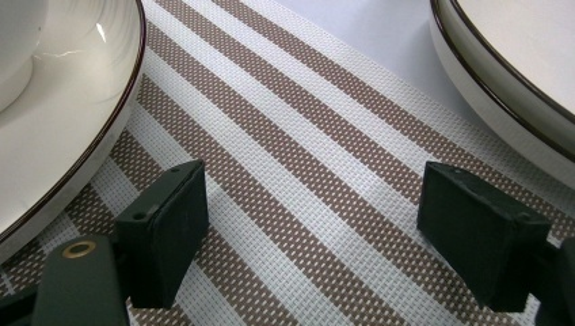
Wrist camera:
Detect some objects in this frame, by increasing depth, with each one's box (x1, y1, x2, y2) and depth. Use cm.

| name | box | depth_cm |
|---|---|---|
| striped woven placemat | [0, 0, 575, 325] | 11.6 |
| white plate | [0, 0, 145, 262] | 11.9 |
| white plate | [430, 0, 575, 189] | 12.9 |

